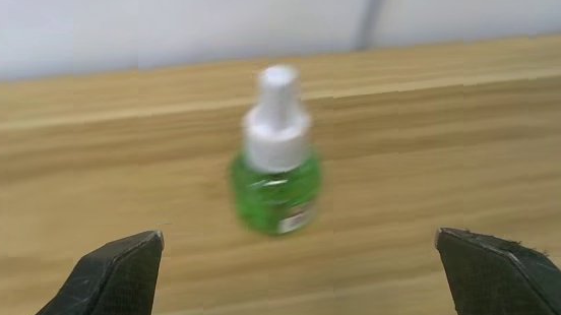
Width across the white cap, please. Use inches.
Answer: 1.1 inches
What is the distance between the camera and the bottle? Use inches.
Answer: 6.5 inches
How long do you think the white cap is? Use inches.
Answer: 1.6 inches
